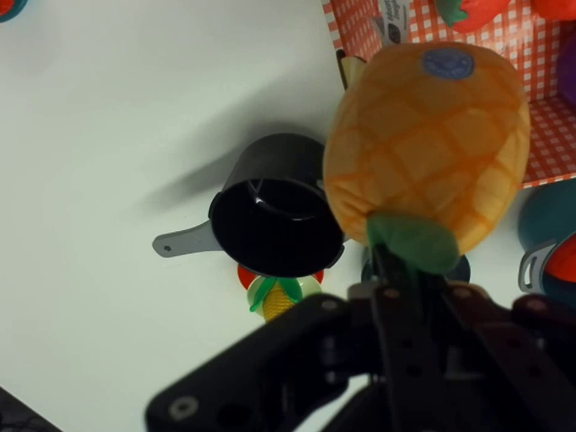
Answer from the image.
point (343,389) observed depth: 5 in.
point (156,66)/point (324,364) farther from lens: Point (156,66).
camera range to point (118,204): 19 in.
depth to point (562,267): 15 in.
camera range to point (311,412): 4 in.
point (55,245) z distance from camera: 21 in.
